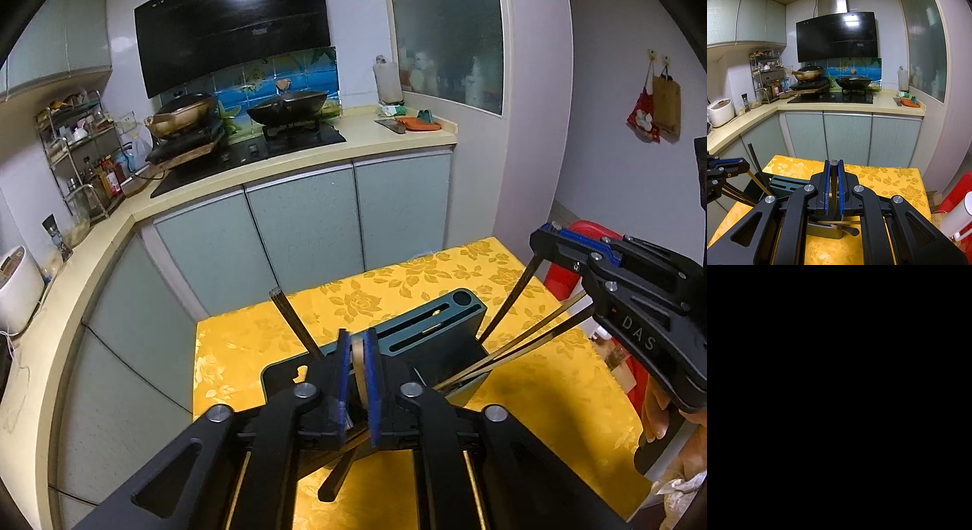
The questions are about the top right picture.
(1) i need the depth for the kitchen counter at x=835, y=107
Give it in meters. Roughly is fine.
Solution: 0.89 meters
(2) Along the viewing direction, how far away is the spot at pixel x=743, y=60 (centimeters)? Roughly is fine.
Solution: 84 centimeters
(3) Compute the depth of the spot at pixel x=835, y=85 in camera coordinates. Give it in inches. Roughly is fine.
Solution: 54 inches
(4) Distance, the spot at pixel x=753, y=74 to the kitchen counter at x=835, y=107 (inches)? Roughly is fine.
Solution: 38 inches
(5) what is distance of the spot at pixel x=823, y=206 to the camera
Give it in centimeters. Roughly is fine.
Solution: 6 centimeters
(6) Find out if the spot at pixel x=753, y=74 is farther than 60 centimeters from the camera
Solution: yes
